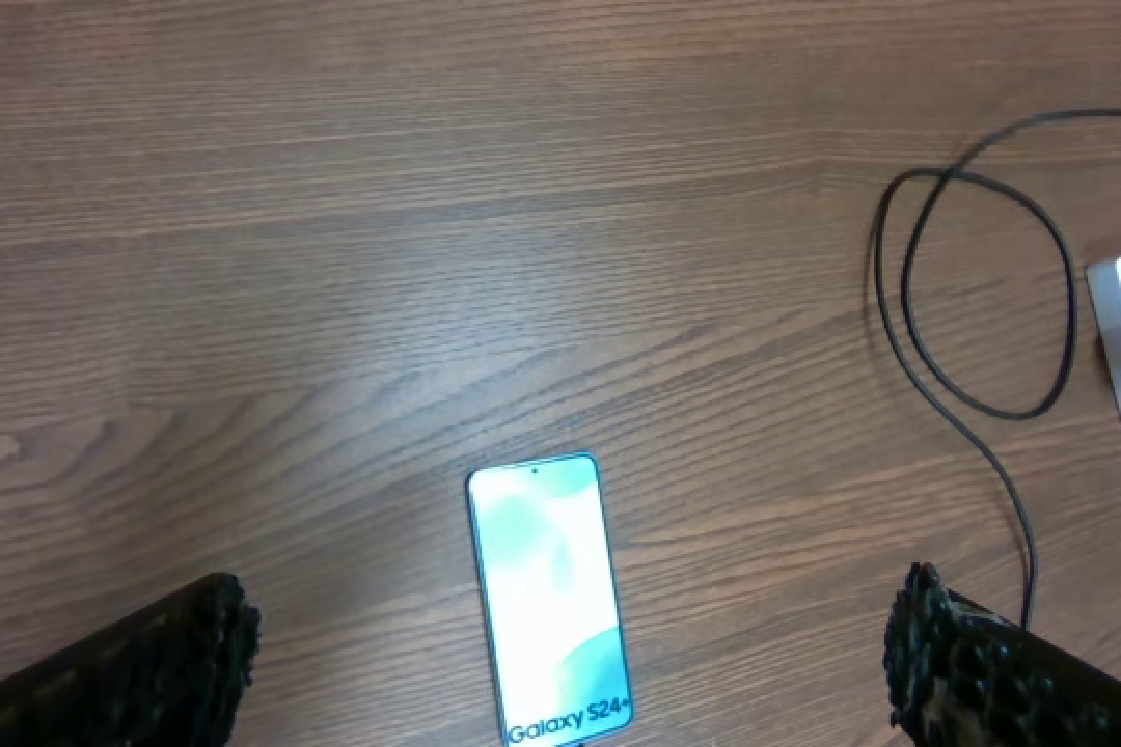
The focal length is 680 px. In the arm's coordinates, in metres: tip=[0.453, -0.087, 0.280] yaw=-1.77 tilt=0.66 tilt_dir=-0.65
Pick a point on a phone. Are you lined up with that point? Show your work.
Phone: at (534, 499)
Spot straight below the gripper: (407, 498)
Error right in the image ≈ 0.069 m
Error up in the image ≈ 0.001 m
Image right, in the arm's axes = (cos(yaw), sin(yaw)) = (cos(-1.77), sin(-1.77)) = (-0.198, -0.980)
Image up, in the arm's axes = (-sin(yaw), cos(yaw)) = (0.980, -0.198)
Move = error right · image right + error up · image up = 0.069 · (-0.198, -0.980) + 0.001 · (0.980, -0.198) = (-0.013, -0.068) m
Target = tip + move = (0.453, -0.087) + (-0.013, -0.068) = (0.440, -0.155) m
Length of the move = √((-0.013)² + (-0.068)²) = 0.069 m
Lined up (within 0.02 m)? 0.069 ≥ 0.02, so no
